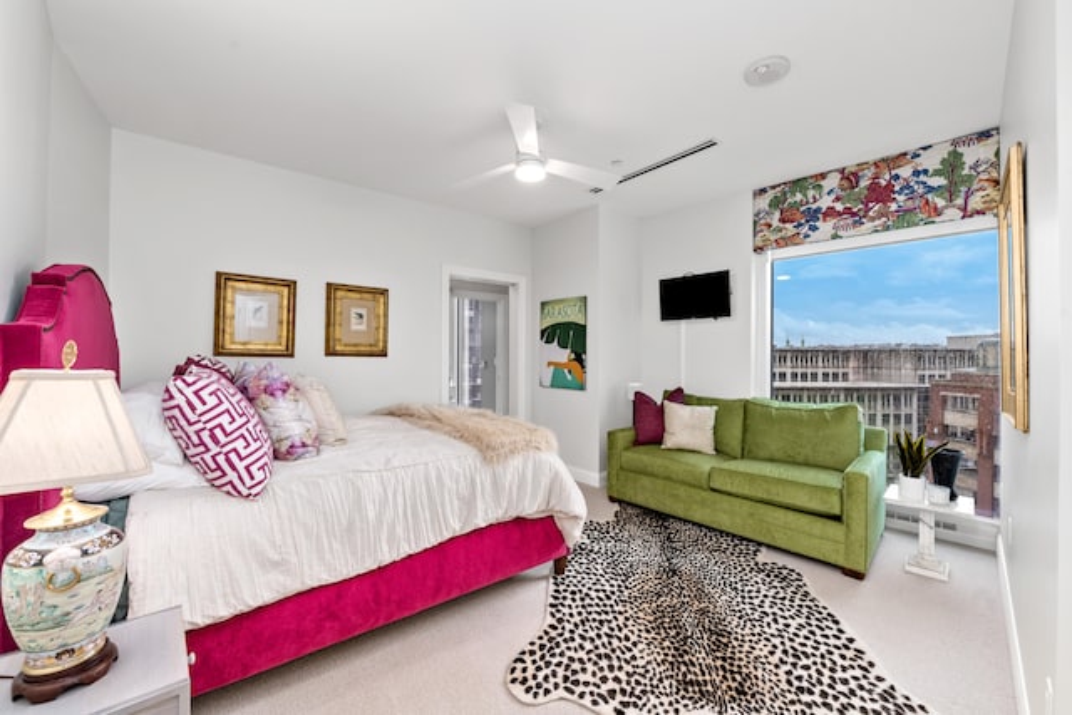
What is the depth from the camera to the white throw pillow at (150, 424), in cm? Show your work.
Opposite edges: (141, 386), (164, 465)
Physical size across the view ≈ 30.1 cm
Apparent size = √((164 - 141)² + (465 - 386)²) = 82 px
Focal length ≈ 460 px
Depth = focal length · physical size / apparent size = 460 · 30.1 / 82 = 168.9 cm
